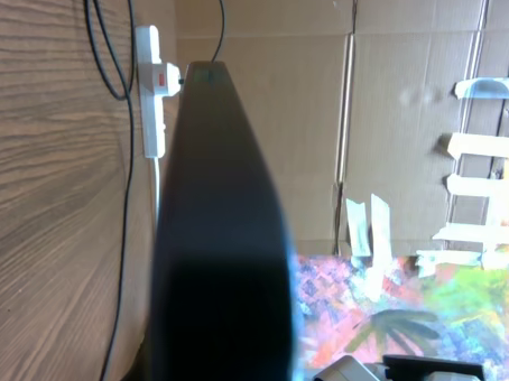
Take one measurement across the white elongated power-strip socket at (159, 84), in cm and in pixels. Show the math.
True size ≈ 20.1 cm
Edges: (155, 27), (164, 153)
Apparent size = √((164 − 155)² + (153 − 27)²) = 126 px
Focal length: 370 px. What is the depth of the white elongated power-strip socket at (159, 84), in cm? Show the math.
Depth = focal length × true size ÷ apparent size = 370 × 20.1 ÷ 126 = 59.0 cm
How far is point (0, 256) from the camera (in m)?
0.235
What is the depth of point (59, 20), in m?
0.313
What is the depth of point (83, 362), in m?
0.360
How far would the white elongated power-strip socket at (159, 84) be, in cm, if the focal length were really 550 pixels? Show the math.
Depth = focal length × true size ÷ apparent size = 550 × 20.1 ÷ 126 = 87.7 cm
